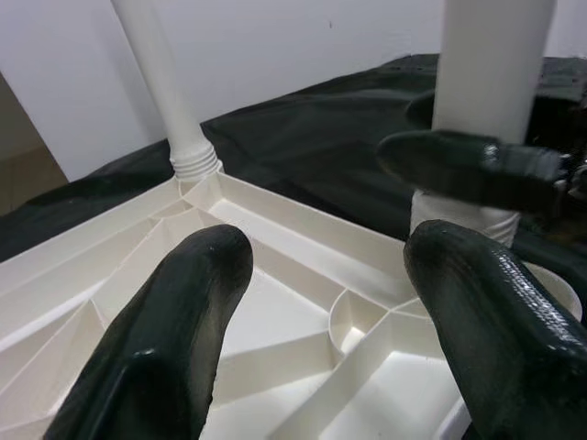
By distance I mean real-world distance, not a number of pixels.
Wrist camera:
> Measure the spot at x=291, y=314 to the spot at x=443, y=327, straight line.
The distance is about 6.8 inches.
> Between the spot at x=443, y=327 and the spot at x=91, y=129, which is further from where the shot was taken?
The more distant is the spot at x=91, y=129.
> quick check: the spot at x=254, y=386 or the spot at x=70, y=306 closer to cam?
The spot at x=254, y=386, it seems.
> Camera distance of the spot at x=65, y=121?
I'd estimate 18.6 inches.
